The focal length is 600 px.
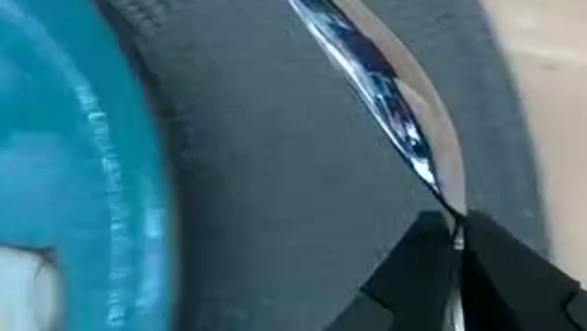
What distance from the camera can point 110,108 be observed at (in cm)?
18.0

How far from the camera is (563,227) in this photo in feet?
0.482

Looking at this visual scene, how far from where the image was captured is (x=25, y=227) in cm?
18.8

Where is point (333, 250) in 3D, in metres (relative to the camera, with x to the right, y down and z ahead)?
(0.011, 0.022, 0.163)

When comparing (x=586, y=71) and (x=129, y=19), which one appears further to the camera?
(x=129, y=19)

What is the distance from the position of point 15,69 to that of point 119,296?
0.243 feet

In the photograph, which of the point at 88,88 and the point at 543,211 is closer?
the point at 543,211

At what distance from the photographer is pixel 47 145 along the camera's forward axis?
0.614 feet

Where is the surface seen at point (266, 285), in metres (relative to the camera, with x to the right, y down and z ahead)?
(-0.006, 0.032, 0.168)

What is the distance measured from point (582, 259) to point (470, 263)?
0.077 metres

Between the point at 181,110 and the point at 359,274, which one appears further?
the point at 181,110

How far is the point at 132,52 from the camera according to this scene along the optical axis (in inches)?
7.33

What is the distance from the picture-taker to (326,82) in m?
0.169

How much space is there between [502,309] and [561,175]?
89 millimetres

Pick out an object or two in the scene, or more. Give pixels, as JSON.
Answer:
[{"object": "spoon", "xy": [359, 58]}]

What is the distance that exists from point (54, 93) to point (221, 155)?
5.2 centimetres

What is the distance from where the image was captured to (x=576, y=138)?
14.8 cm

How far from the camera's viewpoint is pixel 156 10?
7.40 inches
